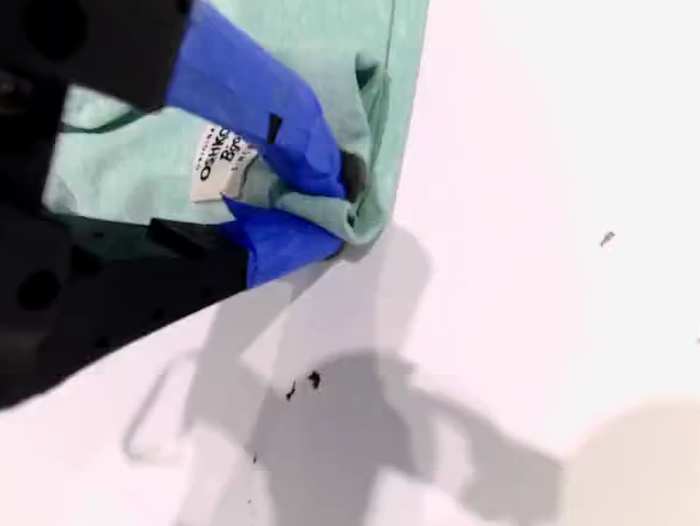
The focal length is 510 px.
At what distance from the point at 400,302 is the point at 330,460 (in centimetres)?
3.9

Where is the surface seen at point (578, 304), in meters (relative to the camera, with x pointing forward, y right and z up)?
(0.087, 0.039, -0.008)

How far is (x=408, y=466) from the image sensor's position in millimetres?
100

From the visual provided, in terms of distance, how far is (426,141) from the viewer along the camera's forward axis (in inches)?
4.24

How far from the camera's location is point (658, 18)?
8.6cm

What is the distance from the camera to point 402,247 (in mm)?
107

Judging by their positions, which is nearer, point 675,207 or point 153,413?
point 675,207

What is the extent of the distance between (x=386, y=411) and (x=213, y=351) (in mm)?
50

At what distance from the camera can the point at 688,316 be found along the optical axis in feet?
0.257

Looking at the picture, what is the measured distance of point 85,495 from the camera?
5.90 inches

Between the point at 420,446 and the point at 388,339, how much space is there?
0.023 metres

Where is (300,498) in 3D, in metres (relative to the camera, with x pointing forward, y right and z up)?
(0.112, -0.010, -0.054)

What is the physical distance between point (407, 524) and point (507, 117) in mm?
87

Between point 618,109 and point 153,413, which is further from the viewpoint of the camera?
point 153,413

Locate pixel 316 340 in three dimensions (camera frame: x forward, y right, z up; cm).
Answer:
(11.6, -0.7, -1.9)

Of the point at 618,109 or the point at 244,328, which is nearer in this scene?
the point at 618,109

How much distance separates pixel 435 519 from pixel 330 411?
0.098 feet

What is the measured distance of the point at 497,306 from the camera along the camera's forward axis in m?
0.095

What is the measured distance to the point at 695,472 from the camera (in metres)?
0.076

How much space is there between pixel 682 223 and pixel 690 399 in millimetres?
29

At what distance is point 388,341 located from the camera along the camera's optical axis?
10.6cm
